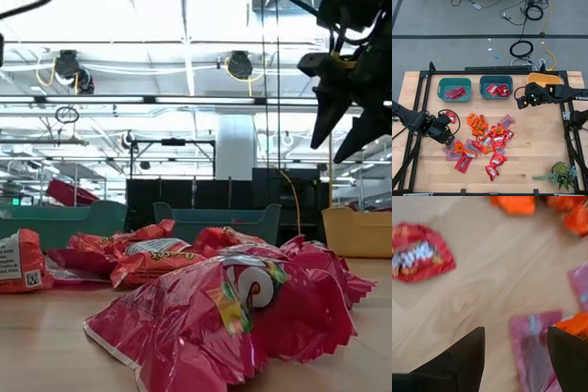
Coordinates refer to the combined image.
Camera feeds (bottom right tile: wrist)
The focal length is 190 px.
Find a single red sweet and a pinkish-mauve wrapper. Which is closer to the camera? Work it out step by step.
Single red sweet: pixel (406, 251), depth: about 17.5 cm
Pinkish-mauve wrapper: pixel (529, 353), depth: about 20.9 cm
Compare the depths: 17.5 < 20.9
Answer: single red sweet
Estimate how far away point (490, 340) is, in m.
0.205
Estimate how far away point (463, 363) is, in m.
0.069
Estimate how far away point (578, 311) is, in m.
0.214
